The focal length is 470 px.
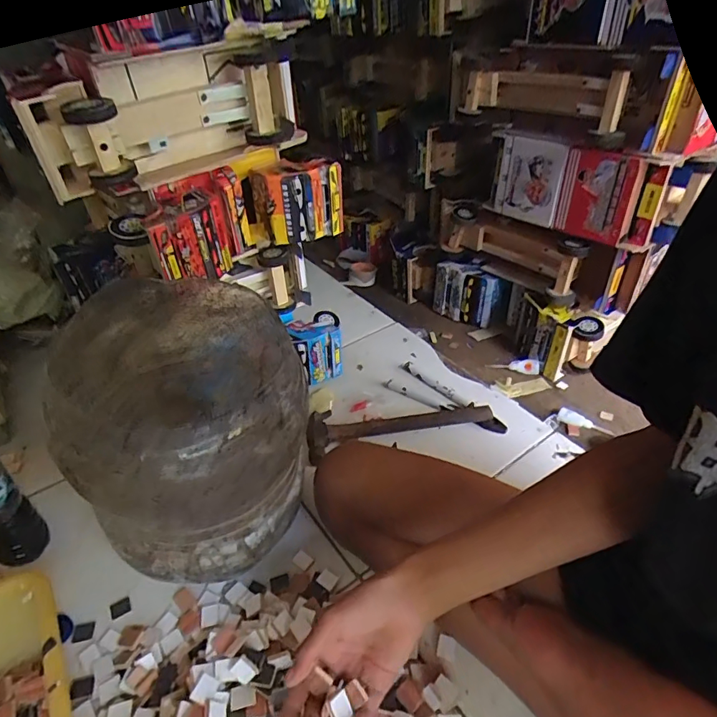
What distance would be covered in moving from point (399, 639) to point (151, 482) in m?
0.250

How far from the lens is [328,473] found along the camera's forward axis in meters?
0.573

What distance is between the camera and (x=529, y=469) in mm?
718

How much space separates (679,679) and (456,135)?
3.325ft

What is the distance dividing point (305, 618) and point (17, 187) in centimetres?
76.8

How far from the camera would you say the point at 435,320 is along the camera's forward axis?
122.9 cm

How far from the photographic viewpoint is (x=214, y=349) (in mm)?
594

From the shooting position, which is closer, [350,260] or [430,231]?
[430,231]

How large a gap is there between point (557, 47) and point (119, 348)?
0.867m

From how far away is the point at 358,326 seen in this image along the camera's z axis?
3.279 ft

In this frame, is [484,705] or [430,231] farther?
[430,231]

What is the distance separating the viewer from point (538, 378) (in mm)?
1035

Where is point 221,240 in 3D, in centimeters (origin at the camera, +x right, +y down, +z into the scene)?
(-18.0, -15.5, 62.1)

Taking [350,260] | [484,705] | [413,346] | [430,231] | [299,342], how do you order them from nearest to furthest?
[484,705], [299,342], [413,346], [430,231], [350,260]

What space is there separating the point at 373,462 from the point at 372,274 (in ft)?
3.071

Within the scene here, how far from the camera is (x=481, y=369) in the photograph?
105.7 cm

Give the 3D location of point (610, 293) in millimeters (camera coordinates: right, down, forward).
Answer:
(506, -130, 953)

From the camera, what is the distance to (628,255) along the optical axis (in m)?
0.890

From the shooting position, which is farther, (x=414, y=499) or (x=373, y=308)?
(x=373, y=308)

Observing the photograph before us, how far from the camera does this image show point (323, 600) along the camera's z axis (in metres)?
0.560

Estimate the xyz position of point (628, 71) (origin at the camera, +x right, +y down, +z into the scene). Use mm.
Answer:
(427, -453, 747)

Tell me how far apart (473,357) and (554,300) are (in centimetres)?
21.4

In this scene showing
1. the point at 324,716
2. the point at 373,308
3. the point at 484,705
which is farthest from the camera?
the point at 373,308
